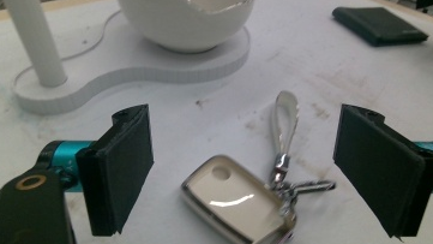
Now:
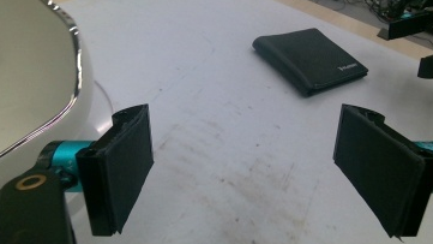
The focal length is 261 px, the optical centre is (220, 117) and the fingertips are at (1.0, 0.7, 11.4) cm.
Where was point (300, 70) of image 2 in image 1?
[371, 27]
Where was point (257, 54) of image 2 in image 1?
[335, 20]
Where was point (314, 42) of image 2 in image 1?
[383, 15]
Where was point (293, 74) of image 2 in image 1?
[365, 30]
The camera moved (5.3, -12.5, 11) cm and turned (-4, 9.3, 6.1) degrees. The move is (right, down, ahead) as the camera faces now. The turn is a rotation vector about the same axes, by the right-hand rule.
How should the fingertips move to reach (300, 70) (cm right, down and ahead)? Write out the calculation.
Match in image 1: (371, 27)
Lens distortion: small
Corrected for the turn = (371, 27) rotated by (4, -9.3, -6.1) degrees = (312, 1)
Disparity in y = 1 - 70 = -69 px
Pixels from centre = 1 - 117 = -116 px
Depth = (focal length * move down - pixels from centre * move ahead) / disparity = (261 * (-12.5) - (-116) * 11) / (-69) = (-3262.5 - (-1276)) / (-69) = -1986.5 / (-69) = 28.8 cm
Right of the camera = (x - centre x) * depth / focal length = (300 - 220) * 28.8 / 261 = 8.8 cm
Down from the camera = (y - centre y) * depth / focal length = (70 - 117) * 28.8 / 261 = -5.2 cm
From the fingertips = (right, down, depth) - fingertips = (8.8, -5.2, 28.8) - (1.0, 0.7, 11.4) = (7.8, -5.9, 17.4) cm
Between the fingers? no
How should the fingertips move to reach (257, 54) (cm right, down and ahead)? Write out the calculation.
Match in image 1: (335, 20)
Lens distortion: small
Corrected for the turn = (335, 20) rotated by (4, -9.3, -6.1) degrees = (279, -5)
Disparity in y = -5 - 54 = -59 px
Pixels from centre = -5 - 117 = -122 px
Depth = (focal length * move down - pixels from centre * move ahead) / disparity = (261 * (-12.5) - (-122) * 11) / (-59) = (-3262.5 - (-1342)) / (-59) = -1920.5 / (-59) = 32.6 cm
Right of the camera = (x - centre x) * depth / focal length = (257 - 220) * 32.6 / 261 = 4.6 cm
Down from the camera = (y - centre y) * depth / focal length = (54 - 117) * 32.6 / 261 = -7.9 cm
From the fingertips = (right, down, depth) - fingertips = (4.6, -7.9, 32.6) - (1.0, 0.7, 11.4) = (3.6, -8.6, 21.2) cm
Between the fingers? no
